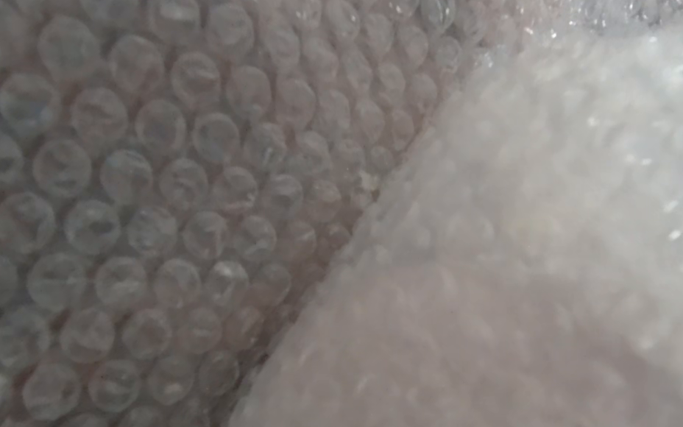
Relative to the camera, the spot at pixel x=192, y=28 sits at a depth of 9.6 cm.
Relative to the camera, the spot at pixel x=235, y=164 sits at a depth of 10.3 cm.
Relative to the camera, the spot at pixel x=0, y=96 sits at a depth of 8.4 cm.
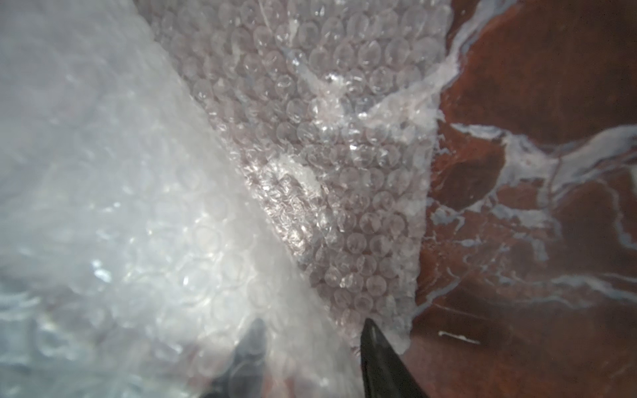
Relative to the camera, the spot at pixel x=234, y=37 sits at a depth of 10.5 cm.
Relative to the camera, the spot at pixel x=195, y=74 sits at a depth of 11.3 cm.
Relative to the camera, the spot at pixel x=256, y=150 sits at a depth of 11.3 cm.
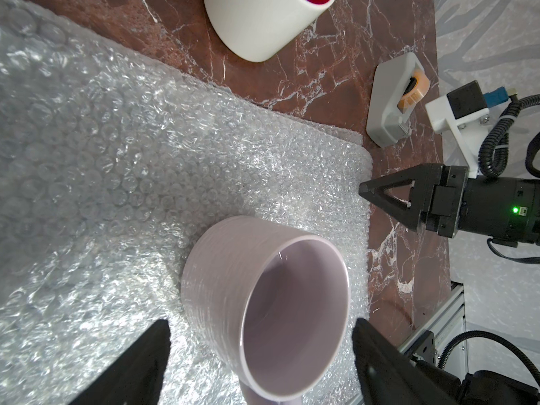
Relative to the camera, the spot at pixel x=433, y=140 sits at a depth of 50.3 cm.
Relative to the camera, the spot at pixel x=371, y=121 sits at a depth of 33.9 cm.
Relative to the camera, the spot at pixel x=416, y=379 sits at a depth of 6.5 cm.
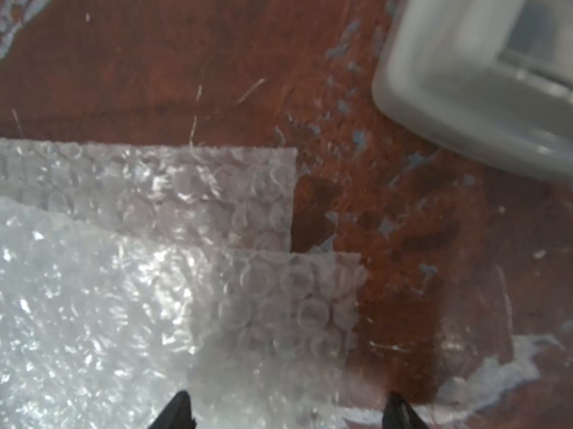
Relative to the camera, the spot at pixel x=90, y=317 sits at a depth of 11.1 cm.
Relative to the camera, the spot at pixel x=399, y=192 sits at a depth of 8.7 cm.
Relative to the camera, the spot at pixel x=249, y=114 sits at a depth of 9.1 cm.
